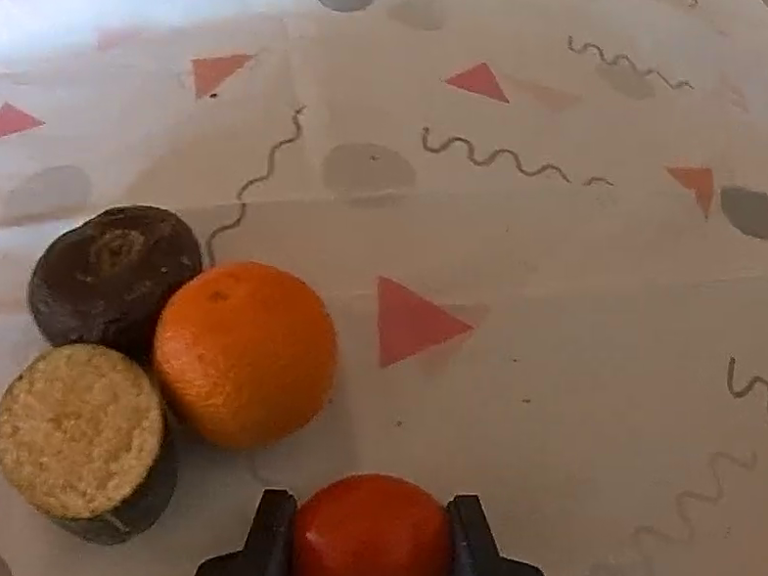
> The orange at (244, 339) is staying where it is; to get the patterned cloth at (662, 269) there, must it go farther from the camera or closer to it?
closer
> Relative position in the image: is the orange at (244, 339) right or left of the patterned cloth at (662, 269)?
left
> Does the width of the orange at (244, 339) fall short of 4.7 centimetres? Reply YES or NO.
YES
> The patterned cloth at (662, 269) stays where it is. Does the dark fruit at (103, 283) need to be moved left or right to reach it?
right
